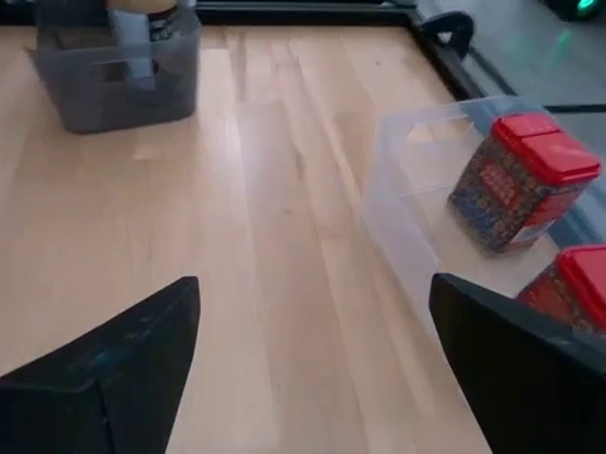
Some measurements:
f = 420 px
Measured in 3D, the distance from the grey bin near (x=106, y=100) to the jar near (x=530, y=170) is 326 mm.
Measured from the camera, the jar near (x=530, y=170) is 265 mm away.
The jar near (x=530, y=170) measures 94 mm across.
